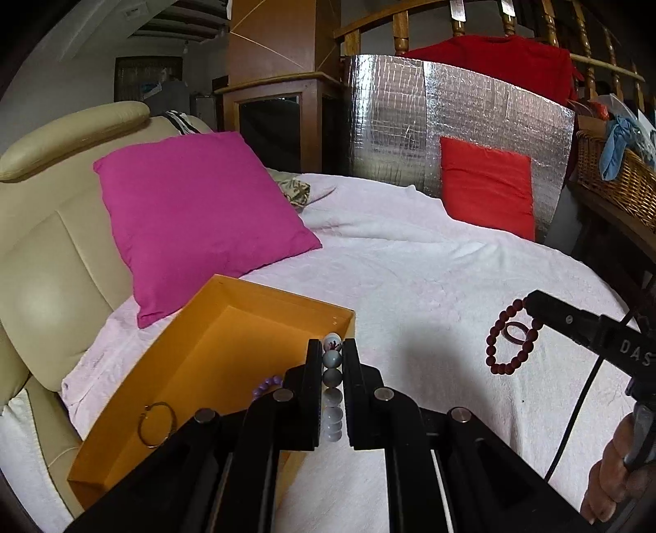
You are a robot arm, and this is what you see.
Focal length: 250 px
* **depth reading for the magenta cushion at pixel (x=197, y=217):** 14.8 in
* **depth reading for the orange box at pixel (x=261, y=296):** 12.3 in
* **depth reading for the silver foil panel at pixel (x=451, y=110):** 29.3 in
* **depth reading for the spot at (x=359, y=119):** 35.4 in
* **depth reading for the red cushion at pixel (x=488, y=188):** 29.0 in
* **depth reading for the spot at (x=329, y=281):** 17.1 in
